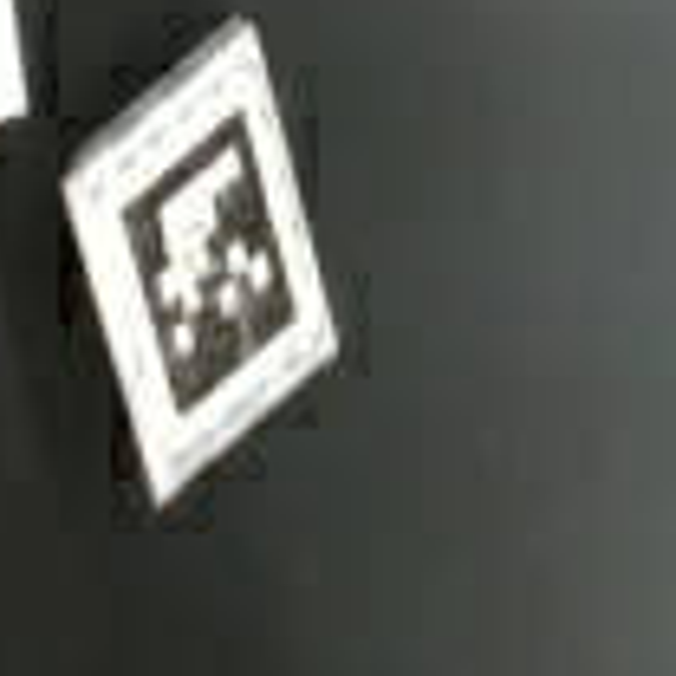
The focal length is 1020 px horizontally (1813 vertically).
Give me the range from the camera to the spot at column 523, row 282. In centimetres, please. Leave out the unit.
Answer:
19.1
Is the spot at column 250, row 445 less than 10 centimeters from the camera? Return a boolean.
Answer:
false
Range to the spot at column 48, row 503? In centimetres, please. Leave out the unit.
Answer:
18.0
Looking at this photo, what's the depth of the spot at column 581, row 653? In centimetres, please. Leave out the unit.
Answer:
20.0
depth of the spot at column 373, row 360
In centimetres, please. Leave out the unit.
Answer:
18.7
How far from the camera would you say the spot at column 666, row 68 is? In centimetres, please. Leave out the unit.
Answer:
19.1
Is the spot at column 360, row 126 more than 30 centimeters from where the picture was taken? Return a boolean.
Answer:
false
